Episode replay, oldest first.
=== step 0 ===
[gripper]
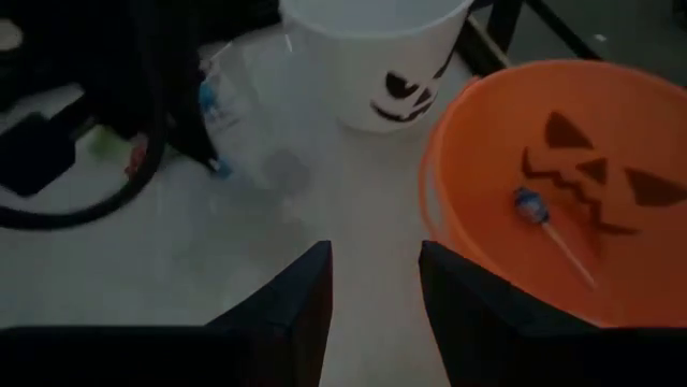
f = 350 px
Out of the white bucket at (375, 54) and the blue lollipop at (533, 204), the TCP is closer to the white bucket.
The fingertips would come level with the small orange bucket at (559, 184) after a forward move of 14.8 centimeters.
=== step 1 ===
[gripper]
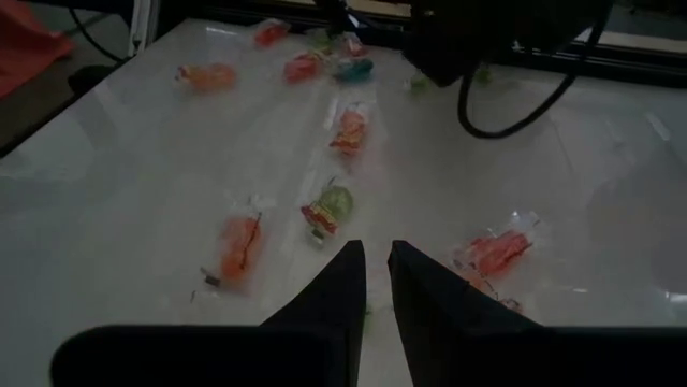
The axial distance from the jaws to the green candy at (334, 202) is 13.4 centimeters.
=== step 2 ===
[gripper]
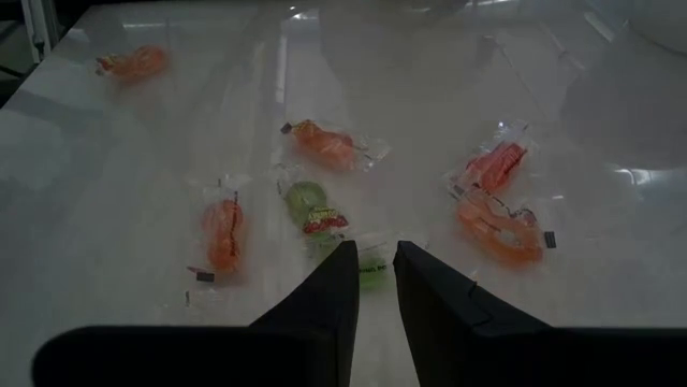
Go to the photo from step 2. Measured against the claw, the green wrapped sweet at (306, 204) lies left.
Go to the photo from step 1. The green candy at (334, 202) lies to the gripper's left.
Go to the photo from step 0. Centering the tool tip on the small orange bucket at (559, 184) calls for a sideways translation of 14.6 centimeters right.
